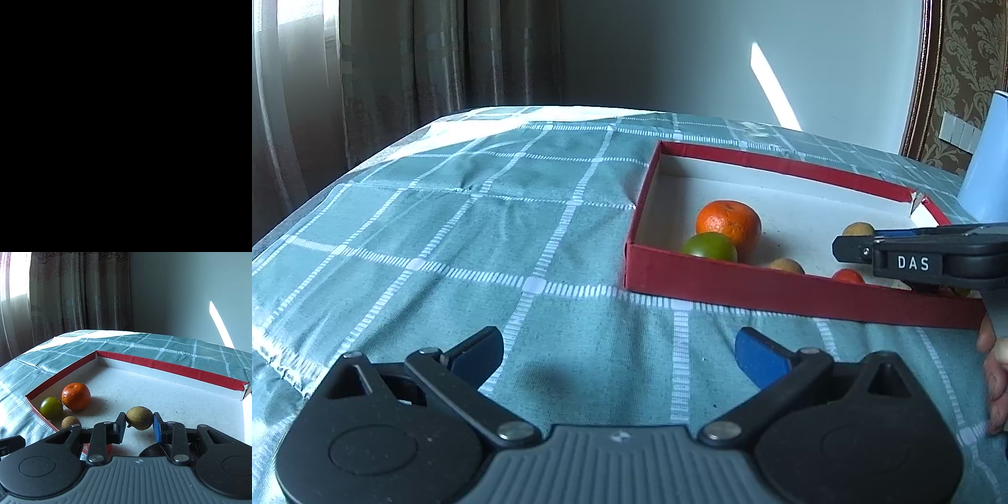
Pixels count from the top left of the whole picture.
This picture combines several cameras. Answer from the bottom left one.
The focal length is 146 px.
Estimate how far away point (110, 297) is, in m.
1.019
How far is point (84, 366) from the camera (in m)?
0.286
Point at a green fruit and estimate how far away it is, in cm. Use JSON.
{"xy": [51, 407], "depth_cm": 16.8}
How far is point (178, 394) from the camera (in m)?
0.229
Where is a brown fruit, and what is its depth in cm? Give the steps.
Pixel: (139, 418)
Opposite edges: (138, 406), (141, 430)
Span in the image = √((141 − 138)² + (430 − 406)²) = 24 px
True span ≈ 2.3 cm
Depth = focal length × true span ÷ span in the image = 146 × 2.3 ÷ 24 = 14.0 cm
